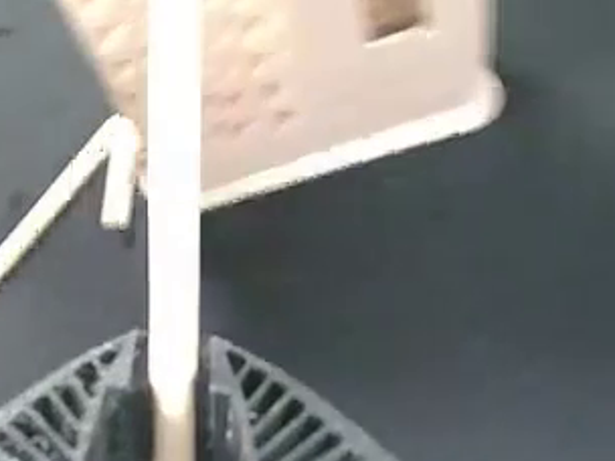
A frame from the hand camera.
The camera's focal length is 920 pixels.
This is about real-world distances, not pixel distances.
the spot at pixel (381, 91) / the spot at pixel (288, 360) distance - 9.9 cm.
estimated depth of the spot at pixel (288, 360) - 31.0 cm.
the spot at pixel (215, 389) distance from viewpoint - 12.4 cm.
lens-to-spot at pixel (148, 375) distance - 12.9 cm.
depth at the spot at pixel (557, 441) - 27.8 cm.
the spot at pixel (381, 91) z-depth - 32.6 cm.
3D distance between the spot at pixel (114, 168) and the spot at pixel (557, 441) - 19.8 cm.
